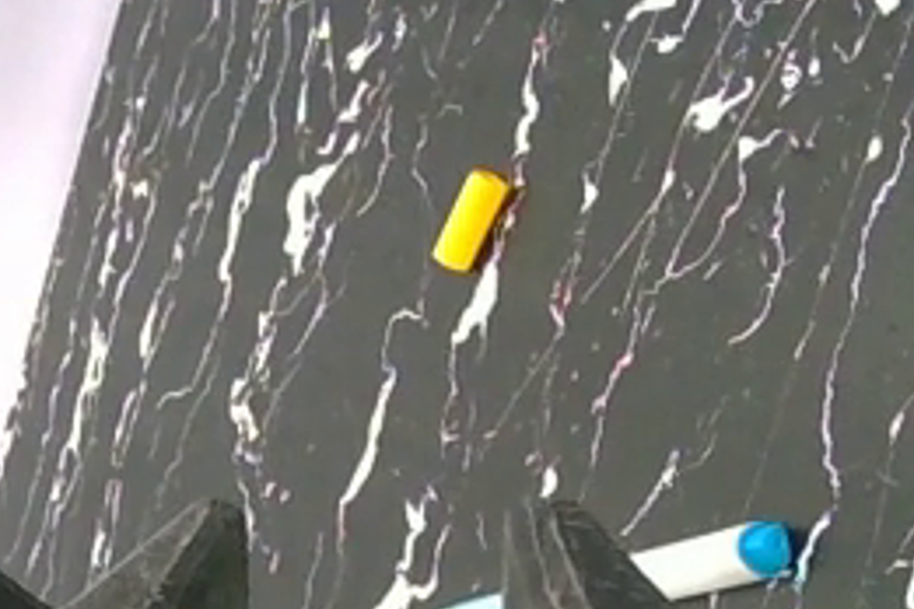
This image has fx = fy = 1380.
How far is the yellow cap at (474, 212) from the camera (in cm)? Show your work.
Actual size ≈ 3.2 cm
Opposite edges: (447, 268), (494, 174)
Size in the image = √((494 - 447)² + (268 - 174)²) = 105 px
Distance = focal length × actual size / size in the image = 1380 × 3.2 / 105 = 42.1 cm
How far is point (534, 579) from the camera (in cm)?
11.7
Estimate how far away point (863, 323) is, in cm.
30.9
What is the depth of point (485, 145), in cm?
43.8
